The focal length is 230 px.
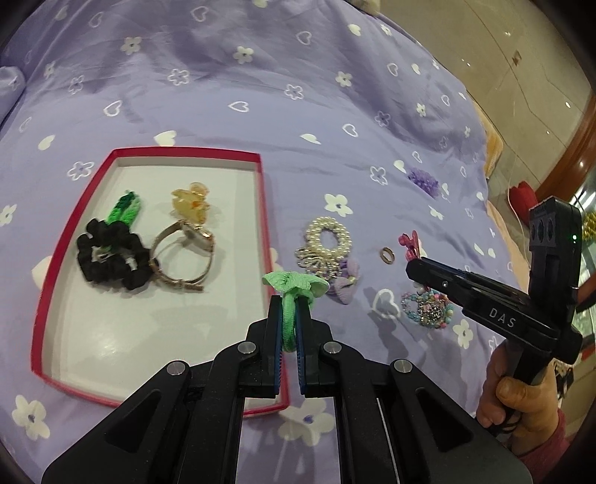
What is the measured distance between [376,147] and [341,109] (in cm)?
12.2

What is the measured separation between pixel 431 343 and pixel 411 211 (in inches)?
9.29

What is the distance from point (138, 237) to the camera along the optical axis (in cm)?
18.2

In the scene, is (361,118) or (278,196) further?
(361,118)

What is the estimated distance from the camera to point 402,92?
0.454 metres

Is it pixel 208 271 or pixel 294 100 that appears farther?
pixel 294 100

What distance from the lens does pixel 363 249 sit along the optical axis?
0.904 ft

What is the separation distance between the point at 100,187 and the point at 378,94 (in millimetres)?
607

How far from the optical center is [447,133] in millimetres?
529

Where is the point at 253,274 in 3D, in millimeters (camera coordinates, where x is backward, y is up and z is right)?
(-213, -27, -31)

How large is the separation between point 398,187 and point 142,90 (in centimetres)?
51.7

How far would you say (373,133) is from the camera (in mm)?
479

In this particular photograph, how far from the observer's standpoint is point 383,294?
0.241 metres

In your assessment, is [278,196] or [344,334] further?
[278,196]

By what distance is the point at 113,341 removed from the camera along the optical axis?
0.447ft

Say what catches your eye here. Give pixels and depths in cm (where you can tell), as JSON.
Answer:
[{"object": "black scrunchie", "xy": [112, 253]}, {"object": "pink clip", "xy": [408, 242], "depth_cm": 19.3}, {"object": "red-rimmed white box", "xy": [262, 223], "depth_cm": 22.5}, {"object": "green clip", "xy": [127, 207], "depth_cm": 20.5}, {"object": "bead bracelet", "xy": [427, 309]}, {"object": "watch", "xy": [186, 253], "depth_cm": 20.6}]

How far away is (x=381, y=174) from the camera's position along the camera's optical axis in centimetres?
39.4

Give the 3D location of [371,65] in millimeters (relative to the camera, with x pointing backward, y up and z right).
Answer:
(-410, 443, 206)
